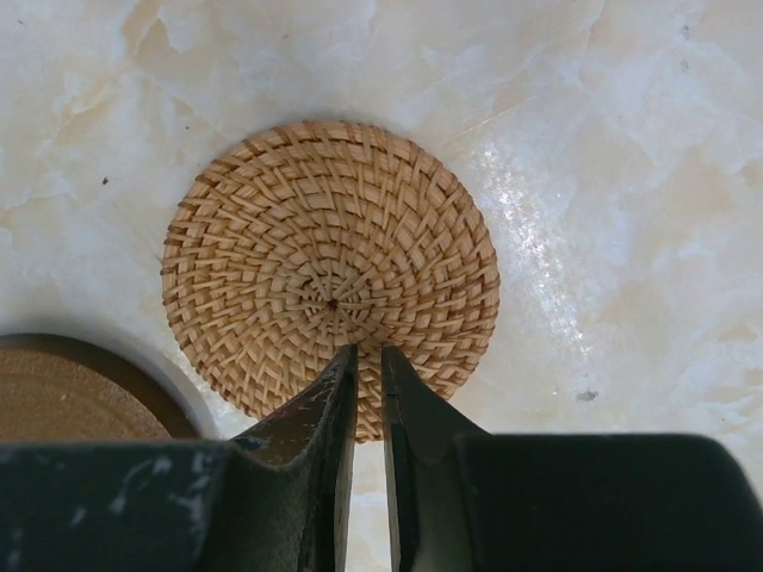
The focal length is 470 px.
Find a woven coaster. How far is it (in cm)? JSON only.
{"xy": [324, 237], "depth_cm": 14.2}
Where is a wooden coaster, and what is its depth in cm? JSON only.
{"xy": [67, 390], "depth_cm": 15.4}
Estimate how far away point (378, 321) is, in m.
0.15
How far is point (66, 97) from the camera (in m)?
0.14
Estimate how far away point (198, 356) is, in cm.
15.6
